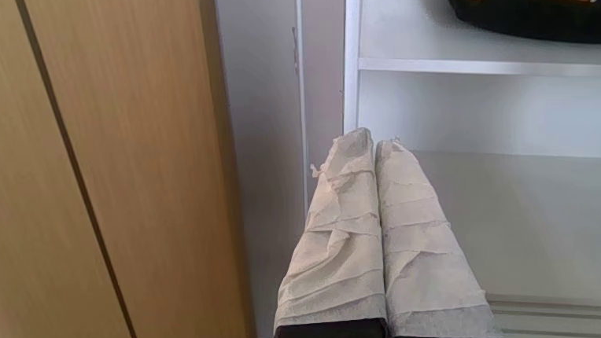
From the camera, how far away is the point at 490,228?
1.083 meters

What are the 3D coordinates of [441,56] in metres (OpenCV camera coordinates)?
(0.199, -0.158, 0.712)

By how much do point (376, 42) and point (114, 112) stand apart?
42.8 cm

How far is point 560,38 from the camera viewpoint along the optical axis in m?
0.715

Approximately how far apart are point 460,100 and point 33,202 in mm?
962

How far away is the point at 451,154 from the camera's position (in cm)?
129.2

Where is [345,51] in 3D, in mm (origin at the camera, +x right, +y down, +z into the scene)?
(52, -135, 587)

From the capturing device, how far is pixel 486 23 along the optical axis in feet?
2.379

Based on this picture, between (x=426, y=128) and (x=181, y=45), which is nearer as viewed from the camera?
(x=181, y=45)

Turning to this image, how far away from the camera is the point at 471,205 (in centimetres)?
114.0

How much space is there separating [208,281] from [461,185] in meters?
0.787

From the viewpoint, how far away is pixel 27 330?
0.656 meters

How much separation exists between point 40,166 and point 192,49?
20.3 centimetres

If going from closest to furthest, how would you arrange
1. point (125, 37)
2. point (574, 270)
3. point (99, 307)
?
point (125, 37), point (99, 307), point (574, 270)

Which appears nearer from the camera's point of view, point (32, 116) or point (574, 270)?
point (32, 116)

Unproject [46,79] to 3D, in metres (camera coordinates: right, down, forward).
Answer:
(-0.221, -0.078, 0.451)

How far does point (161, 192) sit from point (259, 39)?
201mm

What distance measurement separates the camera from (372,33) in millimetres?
786

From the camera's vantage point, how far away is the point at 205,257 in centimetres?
56.0

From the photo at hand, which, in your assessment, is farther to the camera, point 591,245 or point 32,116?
point 591,245

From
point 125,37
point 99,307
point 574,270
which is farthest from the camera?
point 574,270

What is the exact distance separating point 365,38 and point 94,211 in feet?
1.510

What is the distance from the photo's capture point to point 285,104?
621 millimetres
